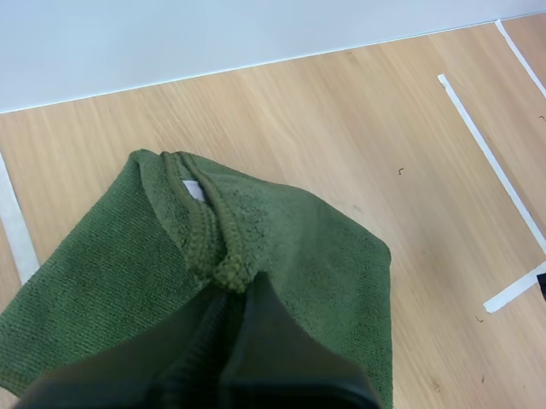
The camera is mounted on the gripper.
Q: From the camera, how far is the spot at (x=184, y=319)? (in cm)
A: roughly 8.0 cm
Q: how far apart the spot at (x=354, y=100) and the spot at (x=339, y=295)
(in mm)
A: roughly 203 mm
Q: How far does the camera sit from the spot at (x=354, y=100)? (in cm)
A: roughly 34.5 cm
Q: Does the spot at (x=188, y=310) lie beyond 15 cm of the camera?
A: no
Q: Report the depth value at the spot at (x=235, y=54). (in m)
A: roughly 0.295 m
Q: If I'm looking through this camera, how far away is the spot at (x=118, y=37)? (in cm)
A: roughly 22.2 cm
